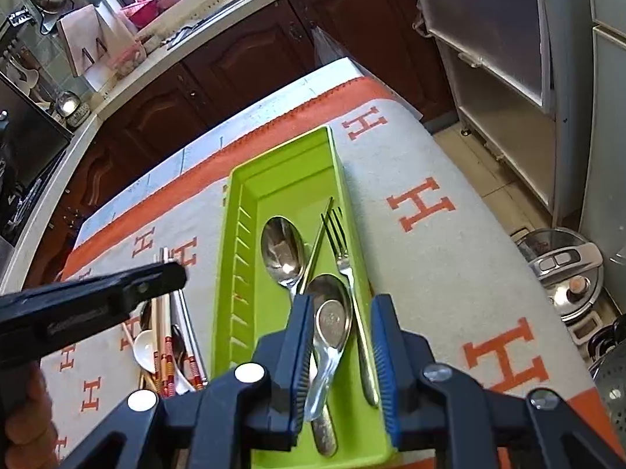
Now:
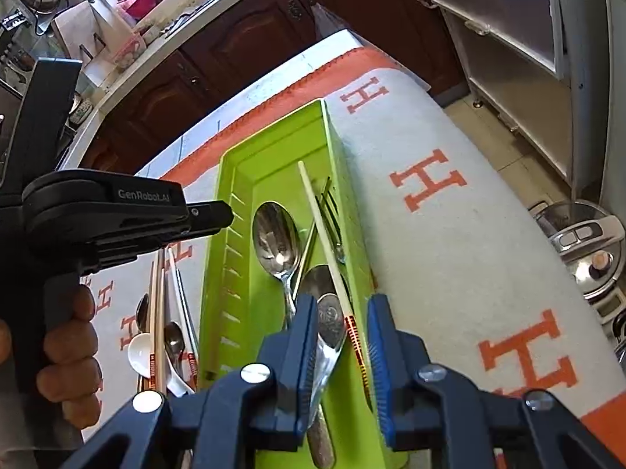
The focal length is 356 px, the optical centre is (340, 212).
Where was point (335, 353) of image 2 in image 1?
[338, 353]
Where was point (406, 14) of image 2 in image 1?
[403, 42]
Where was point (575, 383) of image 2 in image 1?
[546, 378]
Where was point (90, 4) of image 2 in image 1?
[95, 8]
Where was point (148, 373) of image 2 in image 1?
[153, 368]
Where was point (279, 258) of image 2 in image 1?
[286, 267]
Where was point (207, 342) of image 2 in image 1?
[216, 342]
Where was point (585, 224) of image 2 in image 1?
[564, 250]
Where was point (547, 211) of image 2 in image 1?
[528, 237]
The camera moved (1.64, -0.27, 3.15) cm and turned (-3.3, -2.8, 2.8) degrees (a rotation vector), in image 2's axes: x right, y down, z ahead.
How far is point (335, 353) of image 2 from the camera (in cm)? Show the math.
Same point in image 1: (338, 353)
Lens distortion: too large to triangulate
Depth ~ 20.4 cm
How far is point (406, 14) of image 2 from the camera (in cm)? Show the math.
Same point in image 1: (403, 42)
Lens distortion: too large to triangulate
Depth ~ 96.0 cm
